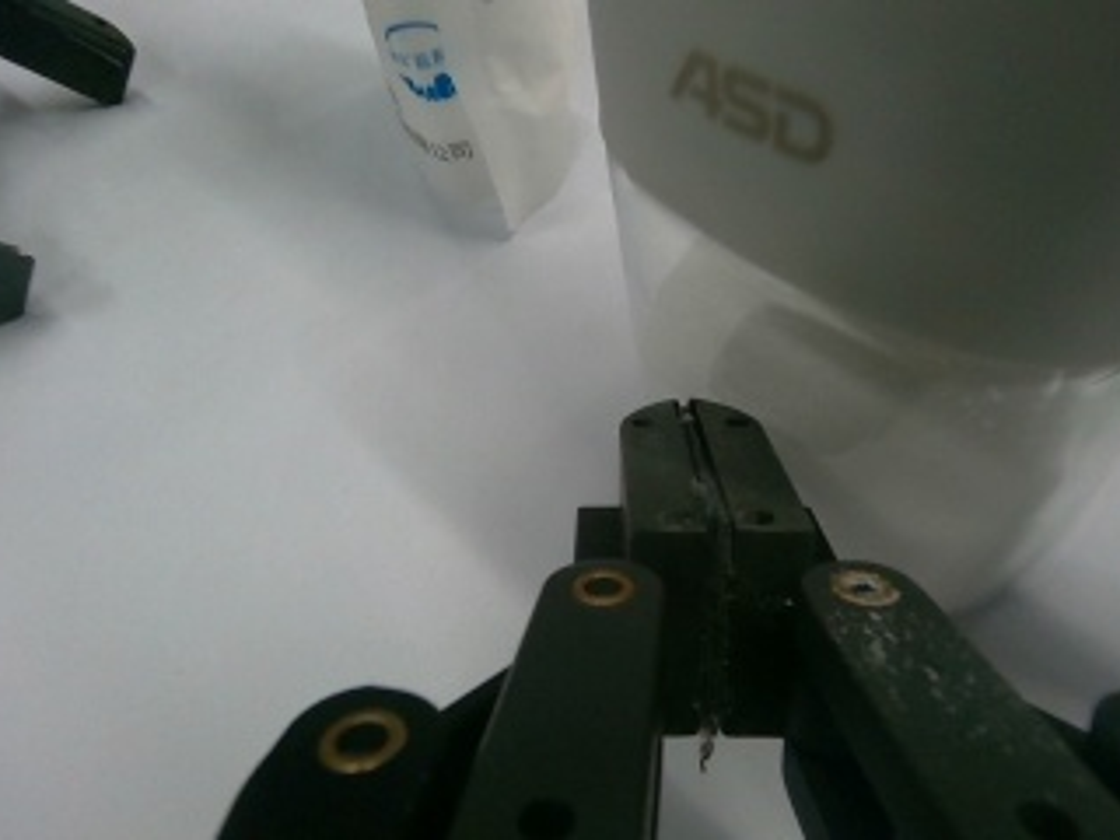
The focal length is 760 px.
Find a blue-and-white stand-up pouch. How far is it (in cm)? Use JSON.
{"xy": [463, 106], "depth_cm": 16.2}
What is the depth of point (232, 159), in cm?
21.8
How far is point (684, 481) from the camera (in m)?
0.09
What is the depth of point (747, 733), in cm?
8.1
